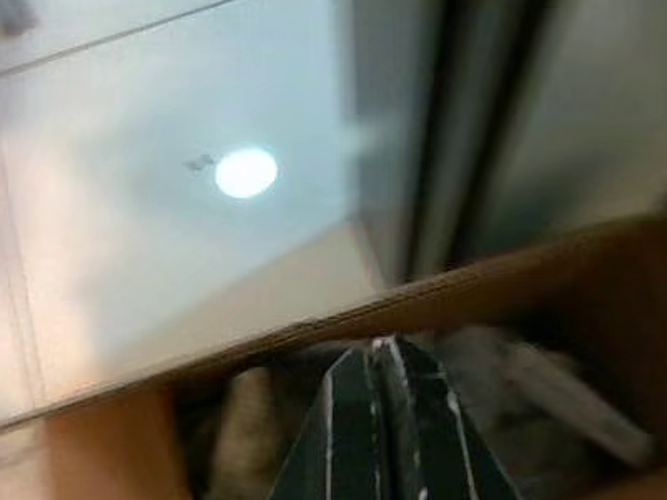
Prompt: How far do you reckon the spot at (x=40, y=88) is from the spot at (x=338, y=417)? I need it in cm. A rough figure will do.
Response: Close to 93 centimetres.

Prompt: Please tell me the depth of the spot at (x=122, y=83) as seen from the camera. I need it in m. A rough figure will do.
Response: I'd estimate 0.89 metres.

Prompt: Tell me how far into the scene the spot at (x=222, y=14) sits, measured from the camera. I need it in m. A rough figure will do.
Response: Roughly 0.92 metres from the viewpoint.

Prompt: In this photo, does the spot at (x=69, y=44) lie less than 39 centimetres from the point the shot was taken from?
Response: nope

